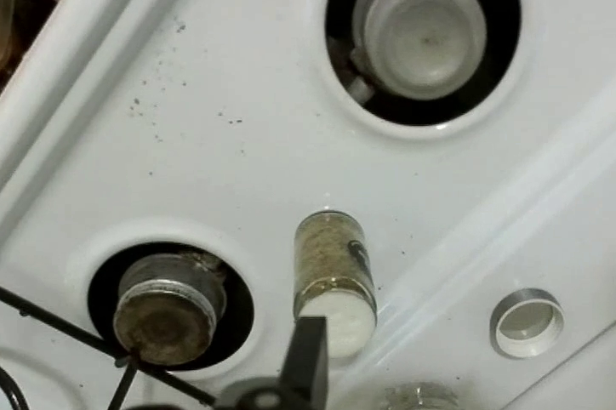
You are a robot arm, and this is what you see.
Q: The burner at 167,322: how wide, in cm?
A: A grasp on the burner at 167,322 requires a jaw opening of about 6.4 centimetres.
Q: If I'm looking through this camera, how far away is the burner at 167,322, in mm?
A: In camera coordinates, the burner at 167,322 has a depth of 383 millimetres.
